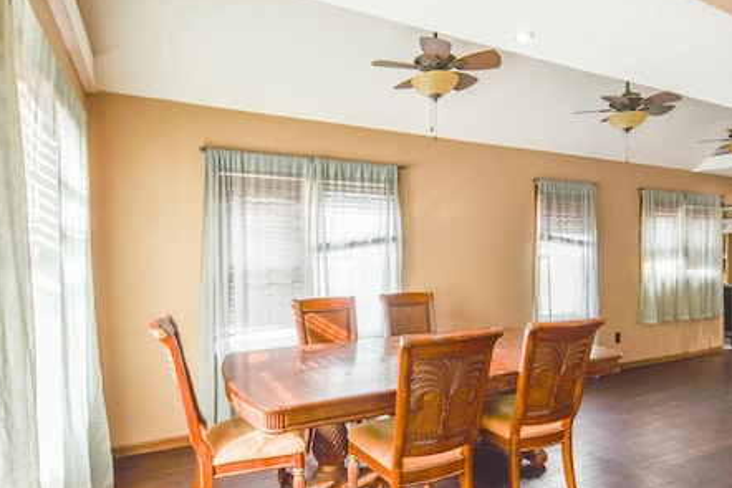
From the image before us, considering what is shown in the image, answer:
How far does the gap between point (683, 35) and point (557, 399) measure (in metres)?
1.97

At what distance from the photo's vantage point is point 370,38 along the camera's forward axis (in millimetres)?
3069

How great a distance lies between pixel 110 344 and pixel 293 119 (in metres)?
2.15

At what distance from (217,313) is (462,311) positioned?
7.66 feet

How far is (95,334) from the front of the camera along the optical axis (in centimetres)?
253

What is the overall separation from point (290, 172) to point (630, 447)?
3208 mm

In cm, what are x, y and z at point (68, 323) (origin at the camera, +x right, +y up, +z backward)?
(-134, -36, -199)

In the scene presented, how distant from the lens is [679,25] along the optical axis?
2153 mm

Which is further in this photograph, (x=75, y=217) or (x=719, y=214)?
(x=719, y=214)

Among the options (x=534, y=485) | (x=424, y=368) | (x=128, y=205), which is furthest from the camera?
(x=128, y=205)

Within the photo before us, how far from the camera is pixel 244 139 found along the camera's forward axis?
3.44 m

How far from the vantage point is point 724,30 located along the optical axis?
2209 mm

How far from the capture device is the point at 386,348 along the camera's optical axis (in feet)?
9.00

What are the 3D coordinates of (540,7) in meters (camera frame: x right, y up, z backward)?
(0.79, 1.07, -2.01)

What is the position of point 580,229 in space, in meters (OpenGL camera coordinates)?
(2.43, 0.16, -4.96)

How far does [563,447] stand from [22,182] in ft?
8.64

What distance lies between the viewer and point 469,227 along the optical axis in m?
4.41

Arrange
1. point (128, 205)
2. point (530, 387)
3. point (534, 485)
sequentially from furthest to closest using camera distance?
point (128, 205) → point (534, 485) → point (530, 387)

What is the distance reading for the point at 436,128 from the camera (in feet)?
13.6

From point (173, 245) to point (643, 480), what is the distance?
135 inches

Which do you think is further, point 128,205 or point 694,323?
point 694,323

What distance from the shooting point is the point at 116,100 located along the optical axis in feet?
10.1

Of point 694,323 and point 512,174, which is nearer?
point 512,174
